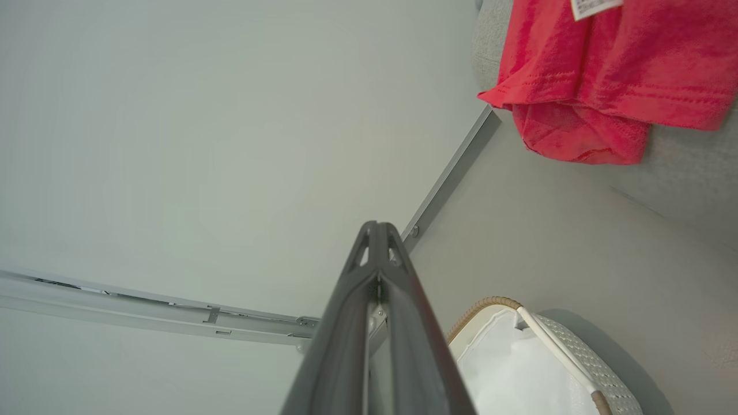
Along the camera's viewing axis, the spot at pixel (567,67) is 18.1 centimetres out.
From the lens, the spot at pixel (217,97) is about 54.0 centimetres away.
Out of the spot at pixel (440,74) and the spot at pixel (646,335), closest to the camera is the spot at pixel (646,335).
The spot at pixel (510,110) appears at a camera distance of 28.6 centimetres.
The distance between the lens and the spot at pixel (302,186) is 67.9 centimetres.
